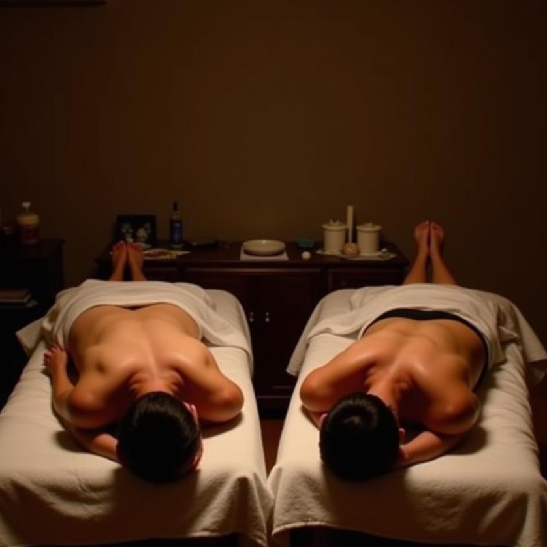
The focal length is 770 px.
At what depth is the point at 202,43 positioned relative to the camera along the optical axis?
3456 millimetres

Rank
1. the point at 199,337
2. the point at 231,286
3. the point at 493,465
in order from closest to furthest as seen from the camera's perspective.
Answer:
the point at 493,465 → the point at 199,337 → the point at 231,286

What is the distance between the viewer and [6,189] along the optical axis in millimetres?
3550

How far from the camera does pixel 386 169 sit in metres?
3.60

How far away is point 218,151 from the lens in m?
3.57

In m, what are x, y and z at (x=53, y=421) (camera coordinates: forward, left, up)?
(1.99, 0.57, -0.38)

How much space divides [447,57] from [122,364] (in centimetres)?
230

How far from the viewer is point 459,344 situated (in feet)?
7.14

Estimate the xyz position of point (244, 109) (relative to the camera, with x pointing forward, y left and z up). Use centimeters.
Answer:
(353, 13, 75)

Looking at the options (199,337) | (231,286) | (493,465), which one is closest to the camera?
(493,465)

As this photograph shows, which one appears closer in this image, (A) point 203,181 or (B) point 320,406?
(B) point 320,406

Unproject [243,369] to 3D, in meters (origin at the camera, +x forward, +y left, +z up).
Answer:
(2.33, 0.09, -0.29)

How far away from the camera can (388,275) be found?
129 inches

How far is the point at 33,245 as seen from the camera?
3.31 m

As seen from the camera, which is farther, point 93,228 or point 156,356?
point 93,228

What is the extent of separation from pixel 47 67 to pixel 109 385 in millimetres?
2062

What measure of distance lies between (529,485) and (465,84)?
7.39 ft

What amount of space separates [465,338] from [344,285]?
1109 mm

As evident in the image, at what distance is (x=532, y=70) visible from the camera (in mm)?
3514

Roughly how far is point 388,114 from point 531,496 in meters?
2.20

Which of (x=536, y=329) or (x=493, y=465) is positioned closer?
(x=493, y=465)

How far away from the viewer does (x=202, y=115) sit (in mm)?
3534

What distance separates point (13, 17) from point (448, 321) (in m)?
2.37
